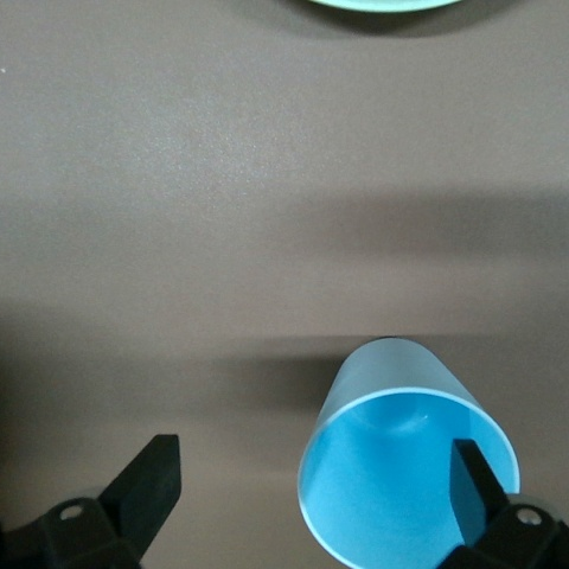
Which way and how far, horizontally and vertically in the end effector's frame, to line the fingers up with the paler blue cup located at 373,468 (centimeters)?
The in-plane displacement from the gripper axis to the paler blue cup located at 373,468 amounts to 2.4 centimeters to the right and 2.9 centimeters down.

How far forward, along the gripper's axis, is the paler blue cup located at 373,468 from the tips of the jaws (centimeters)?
Around 5.5 centimeters forward.

